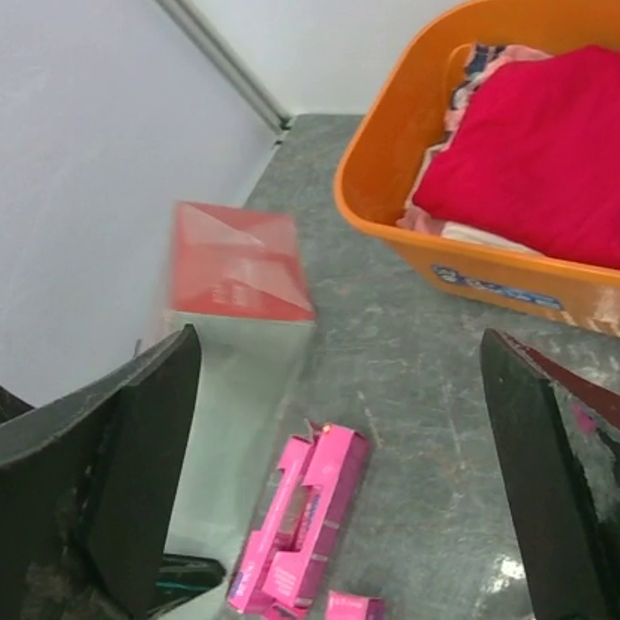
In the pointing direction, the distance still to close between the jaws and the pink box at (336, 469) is 13 centimetres.
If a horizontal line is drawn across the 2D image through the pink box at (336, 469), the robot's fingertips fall above it.
